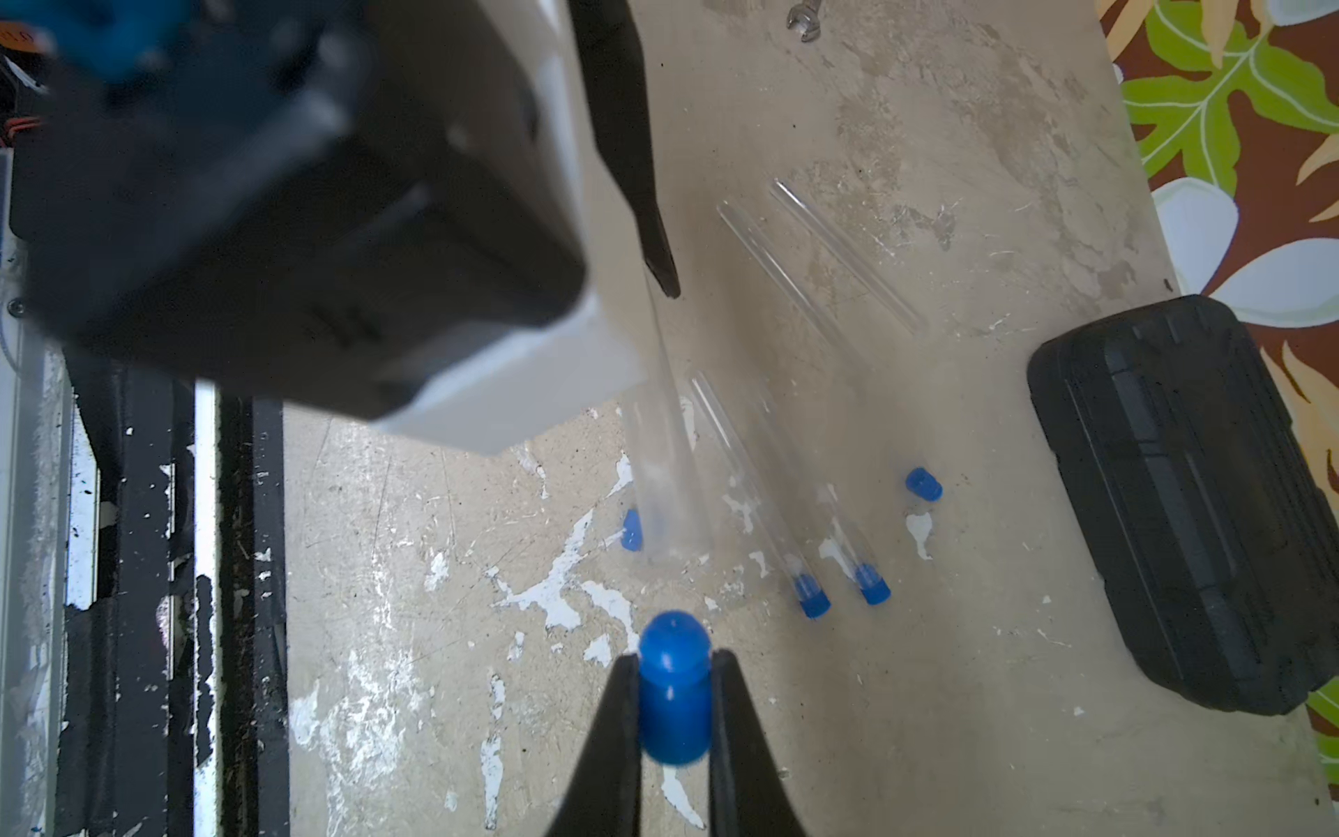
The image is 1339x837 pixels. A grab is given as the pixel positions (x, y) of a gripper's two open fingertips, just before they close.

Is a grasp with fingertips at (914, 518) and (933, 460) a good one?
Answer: Yes

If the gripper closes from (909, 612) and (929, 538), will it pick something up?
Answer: No

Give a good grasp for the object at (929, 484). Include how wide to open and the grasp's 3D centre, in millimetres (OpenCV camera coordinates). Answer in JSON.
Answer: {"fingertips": [[909, 510], [929, 462]], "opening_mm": 37, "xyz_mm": [176, 45, 326]}

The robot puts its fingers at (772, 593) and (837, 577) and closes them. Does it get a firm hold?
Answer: Yes

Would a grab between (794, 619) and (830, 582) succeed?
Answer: Yes

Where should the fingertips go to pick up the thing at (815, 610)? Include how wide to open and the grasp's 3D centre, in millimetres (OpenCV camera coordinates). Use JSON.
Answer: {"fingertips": [[780, 603], [831, 583]], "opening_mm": 37, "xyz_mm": [88, 103, 295]}

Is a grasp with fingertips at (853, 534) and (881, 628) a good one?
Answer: Yes

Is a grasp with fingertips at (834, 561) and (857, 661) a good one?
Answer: No

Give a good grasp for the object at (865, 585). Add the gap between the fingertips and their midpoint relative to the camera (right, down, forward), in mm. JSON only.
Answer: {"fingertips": [[842, 589], [889, 573]], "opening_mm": 36, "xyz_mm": [130, 99, 305]}

